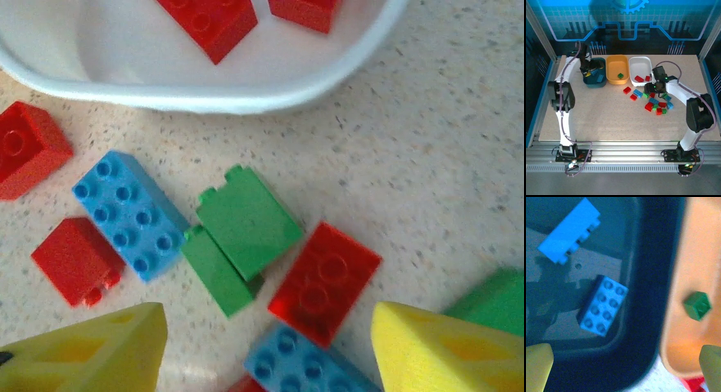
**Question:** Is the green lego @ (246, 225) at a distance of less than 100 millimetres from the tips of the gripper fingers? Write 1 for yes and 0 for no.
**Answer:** 1

